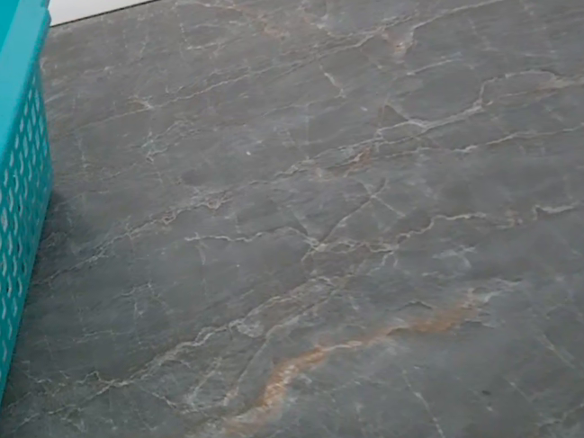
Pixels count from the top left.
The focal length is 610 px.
Q1. Which has more distance from the camera: the surface at <375, 260> or the surface at <184, 408>?
A1. the surface at <375, 260>

Q2. Quick one: depth of the surface at <440, 299>? Round it. Say it as you would aloud.
A2. twenty-six centimetres

Q3. I want to know how far the surface at <541, 209> is from the camera. Round it. Say it as you would aloud.
A3. twenty-eight centimetres

Q4. The surface at <215, 281> closer than 10 centimetres to the lens?
A4. no

Q5. From this vantage point, how far off is the surface at <461, 383>? Round it. Say it as you would aloud.
A5. twenty-three centimetres

